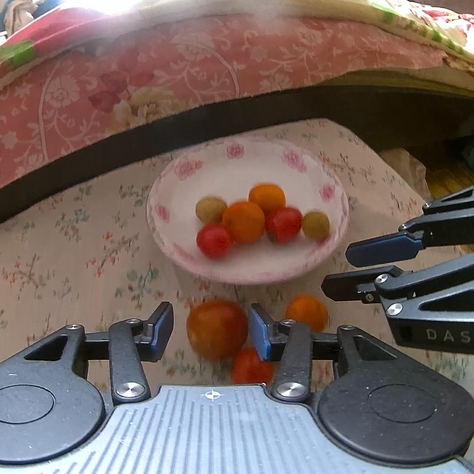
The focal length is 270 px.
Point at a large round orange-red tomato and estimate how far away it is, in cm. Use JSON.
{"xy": [217, 328], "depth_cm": 16.9}
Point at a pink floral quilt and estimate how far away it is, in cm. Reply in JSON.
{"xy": [140, 84], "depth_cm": 26.7}
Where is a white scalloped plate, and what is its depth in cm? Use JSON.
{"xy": [249, 164], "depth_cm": 29.3}
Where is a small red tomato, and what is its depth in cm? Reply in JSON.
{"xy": [251, 366], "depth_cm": 16.3}
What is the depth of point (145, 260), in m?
0.246
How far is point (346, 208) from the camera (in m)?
0.217
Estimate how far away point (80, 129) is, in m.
0.274
